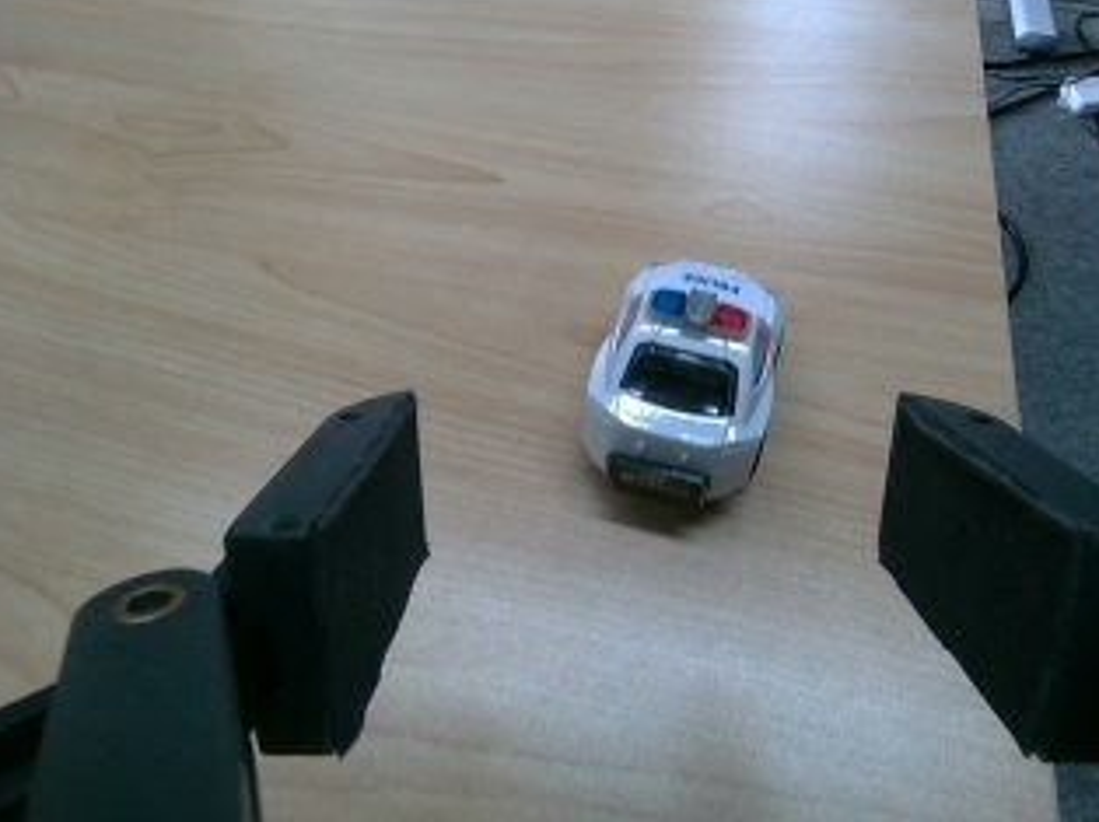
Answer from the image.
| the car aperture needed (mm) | 41 |
